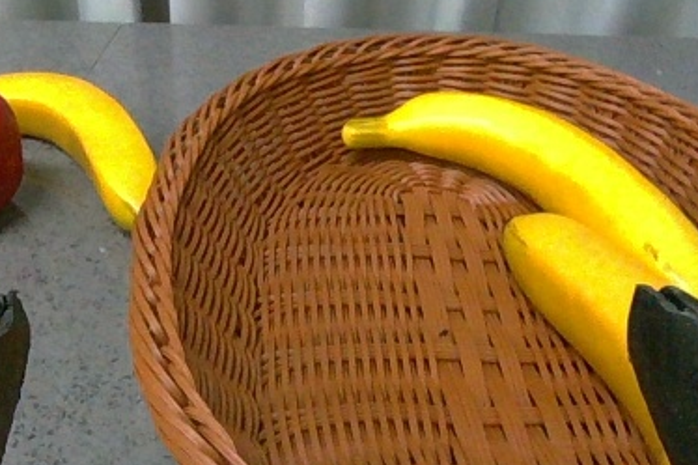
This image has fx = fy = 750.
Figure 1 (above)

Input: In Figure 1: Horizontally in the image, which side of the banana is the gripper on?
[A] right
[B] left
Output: A
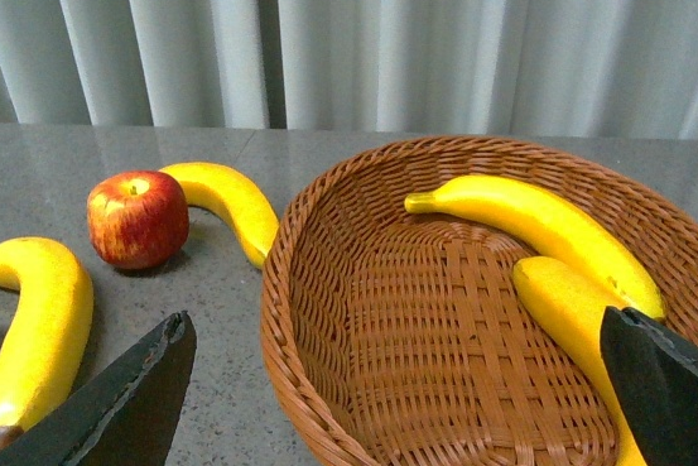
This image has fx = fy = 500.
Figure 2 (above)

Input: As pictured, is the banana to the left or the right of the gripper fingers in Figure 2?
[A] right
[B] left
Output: B
